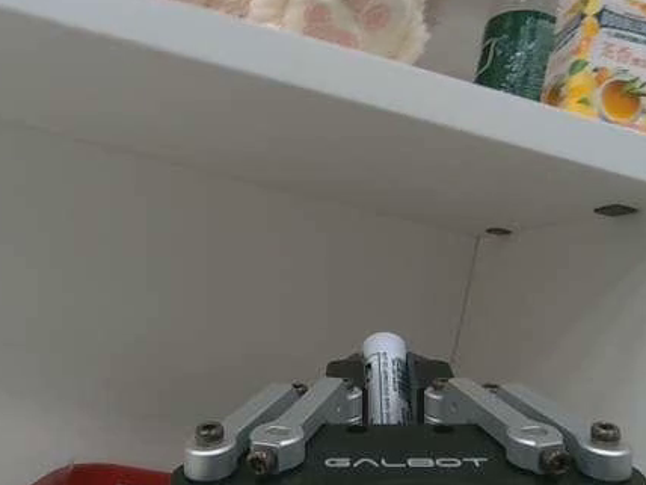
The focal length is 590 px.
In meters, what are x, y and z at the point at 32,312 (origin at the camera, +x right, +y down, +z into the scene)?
(-0.197, 0.047, 0.413)

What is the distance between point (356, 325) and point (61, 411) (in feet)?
0.69

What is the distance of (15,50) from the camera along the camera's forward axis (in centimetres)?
23.7

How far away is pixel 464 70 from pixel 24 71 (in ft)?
1.00

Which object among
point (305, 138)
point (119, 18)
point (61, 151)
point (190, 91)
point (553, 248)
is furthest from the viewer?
point (61, 151)

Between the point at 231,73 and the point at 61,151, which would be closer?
the point at 231,73

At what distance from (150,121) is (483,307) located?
24.8 cm

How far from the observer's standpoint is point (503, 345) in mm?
358

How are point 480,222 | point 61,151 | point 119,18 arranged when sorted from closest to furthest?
point 119,18, point 480,222, point 61,151

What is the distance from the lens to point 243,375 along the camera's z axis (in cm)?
42.5

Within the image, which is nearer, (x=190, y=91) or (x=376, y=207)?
(x=190, y=91)

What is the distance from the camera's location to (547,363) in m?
0.30

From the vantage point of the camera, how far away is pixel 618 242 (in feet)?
0.85

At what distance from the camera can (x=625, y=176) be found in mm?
209

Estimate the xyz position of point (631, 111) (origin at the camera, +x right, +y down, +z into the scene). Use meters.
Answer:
(0.132, -0.056, 0.243)

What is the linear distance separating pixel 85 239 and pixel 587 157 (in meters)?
0.34

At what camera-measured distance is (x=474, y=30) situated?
45.1 cm

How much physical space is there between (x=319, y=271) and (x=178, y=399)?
0.436 feet

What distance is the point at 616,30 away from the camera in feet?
0.81

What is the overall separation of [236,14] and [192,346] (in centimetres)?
23.5

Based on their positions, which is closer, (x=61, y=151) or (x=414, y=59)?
(x=414, y=59)

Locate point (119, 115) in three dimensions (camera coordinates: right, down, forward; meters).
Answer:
(-0.104, -0.065, 0.309)

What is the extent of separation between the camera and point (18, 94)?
1.046ft
